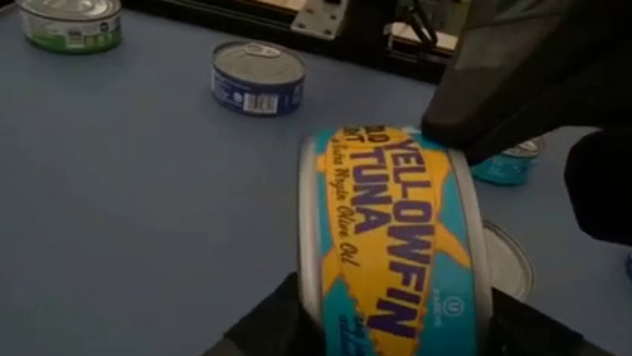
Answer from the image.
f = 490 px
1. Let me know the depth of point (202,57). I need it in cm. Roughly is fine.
51 cm
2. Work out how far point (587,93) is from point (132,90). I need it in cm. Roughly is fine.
40 cm
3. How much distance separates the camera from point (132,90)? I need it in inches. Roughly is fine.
17 in
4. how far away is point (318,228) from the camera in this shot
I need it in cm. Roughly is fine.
9 cm
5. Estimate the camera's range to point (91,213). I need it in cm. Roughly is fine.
31 cm
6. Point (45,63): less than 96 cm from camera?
yes
